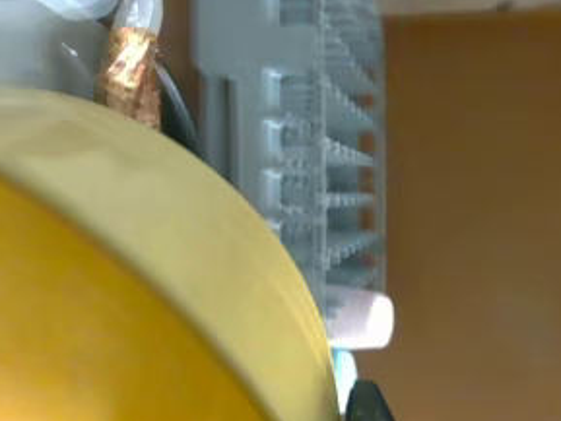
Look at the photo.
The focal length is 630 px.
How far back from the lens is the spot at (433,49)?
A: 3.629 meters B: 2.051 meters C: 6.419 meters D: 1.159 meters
D
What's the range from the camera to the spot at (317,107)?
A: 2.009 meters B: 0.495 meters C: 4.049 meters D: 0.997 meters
B
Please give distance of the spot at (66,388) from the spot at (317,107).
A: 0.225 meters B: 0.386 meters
B
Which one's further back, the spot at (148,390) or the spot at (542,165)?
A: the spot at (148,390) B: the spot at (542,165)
B
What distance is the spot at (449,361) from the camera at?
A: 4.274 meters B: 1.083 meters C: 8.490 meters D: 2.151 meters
B
